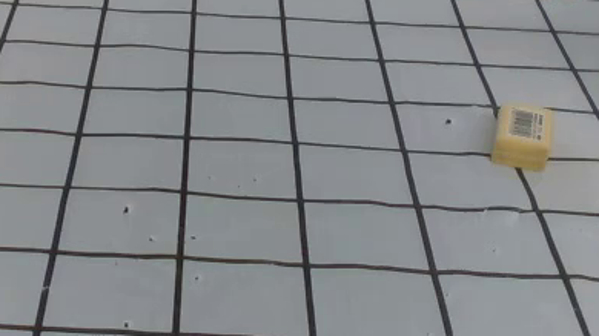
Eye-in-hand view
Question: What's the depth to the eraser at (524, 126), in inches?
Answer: Roughly 15.5 inches.

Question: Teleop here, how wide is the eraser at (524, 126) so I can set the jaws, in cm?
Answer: Best guess: 2.1 centimetres.

